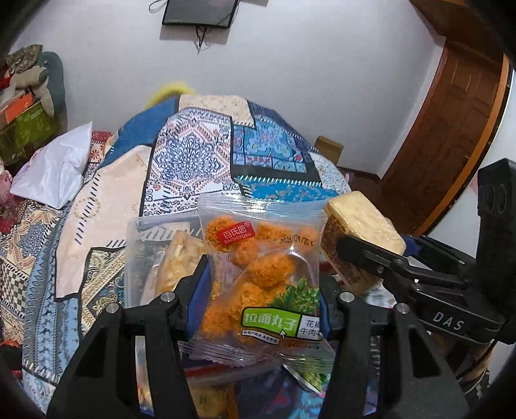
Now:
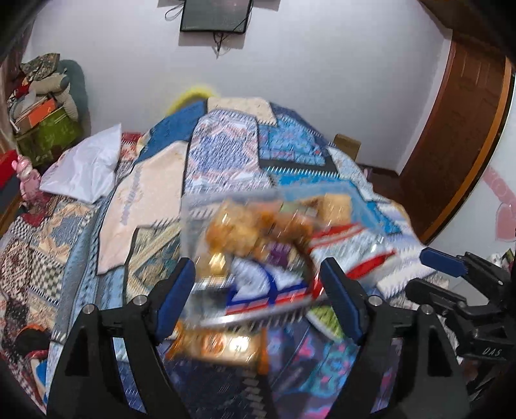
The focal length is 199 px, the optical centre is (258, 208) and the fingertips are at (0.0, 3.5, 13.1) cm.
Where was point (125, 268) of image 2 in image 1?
[79, 299]
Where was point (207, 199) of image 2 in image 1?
[165, 218]
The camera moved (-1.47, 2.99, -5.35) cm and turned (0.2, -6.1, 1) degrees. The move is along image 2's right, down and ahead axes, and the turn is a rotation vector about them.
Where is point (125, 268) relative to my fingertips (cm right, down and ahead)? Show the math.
Match in image 1: (79, 299)
Lens distortion: too large to triangulate
Depth ≈ 22.2 cm
Right of the camera ≈ -18.5 cm
Down from the camera ≈ 8.5 cm
Offset = (right, down, depth) − fingertips = (-18.5, 8.5, 22.2) − (0.0, 3.5, 13.1) = (-18.5, 5.0, 9.1) cm
Would the fingertips close on that exact spot? no
